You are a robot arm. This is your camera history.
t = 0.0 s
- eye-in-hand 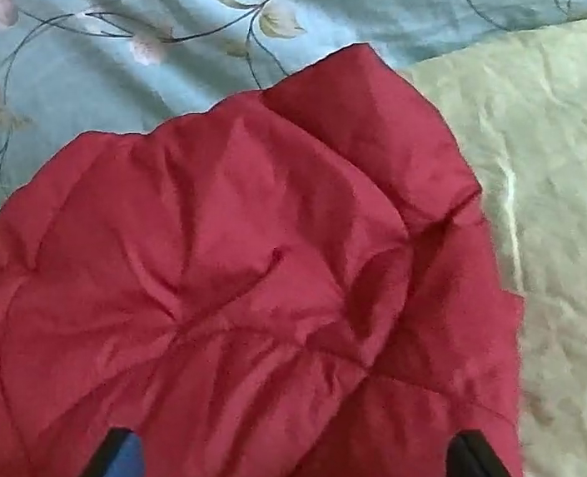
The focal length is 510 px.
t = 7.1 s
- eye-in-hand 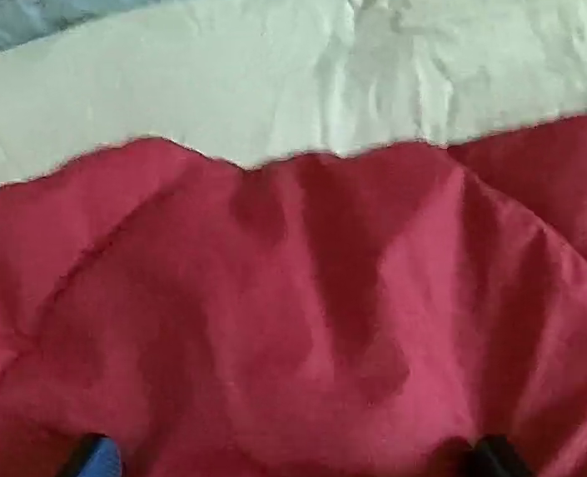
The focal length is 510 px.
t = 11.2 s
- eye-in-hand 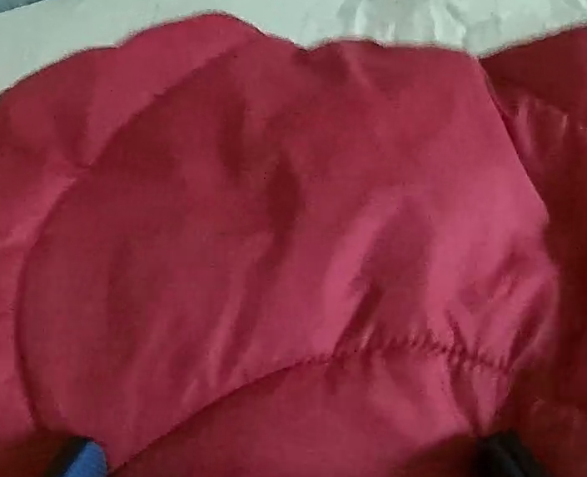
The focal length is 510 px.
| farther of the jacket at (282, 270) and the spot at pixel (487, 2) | the spot at pixel (487, 2) |
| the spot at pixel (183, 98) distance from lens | 159 mm |
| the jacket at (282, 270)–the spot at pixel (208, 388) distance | 32 mm |
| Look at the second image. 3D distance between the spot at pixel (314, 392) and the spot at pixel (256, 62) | 305 mm |
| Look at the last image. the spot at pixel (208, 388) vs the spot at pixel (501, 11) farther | the spot at pixel (501, 11) |
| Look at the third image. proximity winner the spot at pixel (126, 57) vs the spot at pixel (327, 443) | the spot at pixel (327, 443) |
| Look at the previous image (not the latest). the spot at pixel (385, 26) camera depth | 363 mm |
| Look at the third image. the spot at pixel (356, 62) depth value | 160 mm |
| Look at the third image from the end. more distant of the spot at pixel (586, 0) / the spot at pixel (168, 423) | the spot at pixel (586, 0) |
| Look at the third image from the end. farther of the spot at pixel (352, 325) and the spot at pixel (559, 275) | the spot at pixel (559, 275) |
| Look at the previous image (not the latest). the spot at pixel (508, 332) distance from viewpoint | 117 mm |
